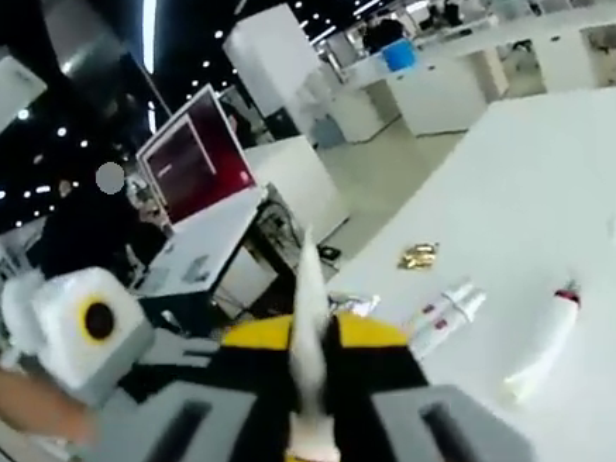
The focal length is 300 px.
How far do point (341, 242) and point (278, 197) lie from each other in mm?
552

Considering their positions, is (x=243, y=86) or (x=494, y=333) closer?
(x=494, y=333)

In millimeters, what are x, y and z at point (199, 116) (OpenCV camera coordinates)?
(-229, -233, 552)

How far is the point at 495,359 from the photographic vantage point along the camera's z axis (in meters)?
0.264

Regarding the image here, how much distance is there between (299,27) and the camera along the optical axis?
13.606 feet

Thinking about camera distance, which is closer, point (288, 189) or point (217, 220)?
point (217, 220)

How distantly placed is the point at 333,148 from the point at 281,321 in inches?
174.61

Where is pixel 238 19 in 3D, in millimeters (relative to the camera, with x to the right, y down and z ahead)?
(-1221, -3563, 3987)

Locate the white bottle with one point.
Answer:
(543, 348)

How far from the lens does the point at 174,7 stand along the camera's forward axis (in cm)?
265.9

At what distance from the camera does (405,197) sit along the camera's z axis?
6.935ft

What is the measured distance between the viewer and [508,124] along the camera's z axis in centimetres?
63.4

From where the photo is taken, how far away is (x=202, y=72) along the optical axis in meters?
4.826

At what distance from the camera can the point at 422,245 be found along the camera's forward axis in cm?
50.0

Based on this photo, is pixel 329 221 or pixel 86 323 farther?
pixel 329 221

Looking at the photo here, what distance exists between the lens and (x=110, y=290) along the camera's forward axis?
0.139 metres

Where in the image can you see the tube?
(309, 334)

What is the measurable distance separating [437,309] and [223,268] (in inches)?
12.28

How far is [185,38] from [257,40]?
3.951 ft

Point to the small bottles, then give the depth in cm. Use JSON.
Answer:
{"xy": [448, 313], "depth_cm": 32.8}
